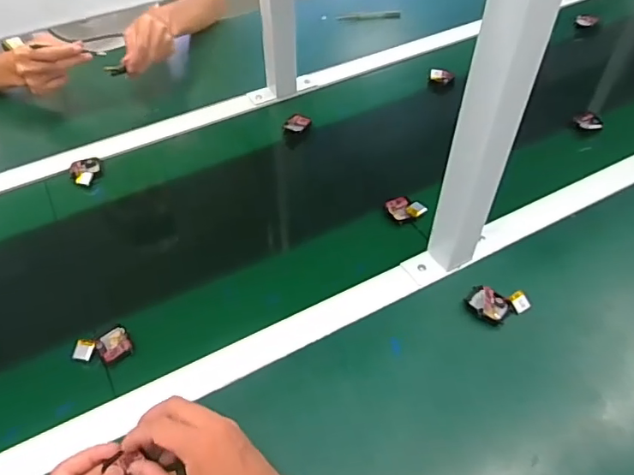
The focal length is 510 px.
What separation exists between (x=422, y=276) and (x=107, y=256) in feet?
2.508

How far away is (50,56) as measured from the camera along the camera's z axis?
0.757 m

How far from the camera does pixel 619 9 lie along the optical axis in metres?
1.448

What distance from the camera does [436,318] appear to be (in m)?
0.557

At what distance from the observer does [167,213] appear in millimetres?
1187

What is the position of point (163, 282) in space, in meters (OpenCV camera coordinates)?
(-0.374, 0.113, 1.216)

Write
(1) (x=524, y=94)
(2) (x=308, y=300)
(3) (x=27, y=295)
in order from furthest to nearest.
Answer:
(3) (x=27, y=295) > (2) (x=308, y=300) > (1) (x=524, y=94)

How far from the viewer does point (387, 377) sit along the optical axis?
516mm

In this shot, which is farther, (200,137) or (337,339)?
(200,137)

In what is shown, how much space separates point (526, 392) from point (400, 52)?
61.0cm

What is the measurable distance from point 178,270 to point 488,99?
0.941 metres

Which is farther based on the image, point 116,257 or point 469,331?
point 116,257

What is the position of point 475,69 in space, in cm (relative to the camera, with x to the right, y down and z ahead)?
(13.5, -14.3, 45.4)

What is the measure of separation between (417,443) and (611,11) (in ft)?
4.808

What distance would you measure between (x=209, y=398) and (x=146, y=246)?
0.726 meters

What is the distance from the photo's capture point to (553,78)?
1.432 m

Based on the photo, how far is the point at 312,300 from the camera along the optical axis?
62.2cm

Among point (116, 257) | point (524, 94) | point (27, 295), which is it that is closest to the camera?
point (524, 94)

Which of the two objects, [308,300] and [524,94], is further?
[308,300]

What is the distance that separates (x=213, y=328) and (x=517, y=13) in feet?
1.411

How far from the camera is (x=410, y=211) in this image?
66.8cm

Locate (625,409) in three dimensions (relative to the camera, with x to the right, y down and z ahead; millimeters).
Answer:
(292, 166, 497)

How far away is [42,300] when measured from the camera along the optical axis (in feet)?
3.314
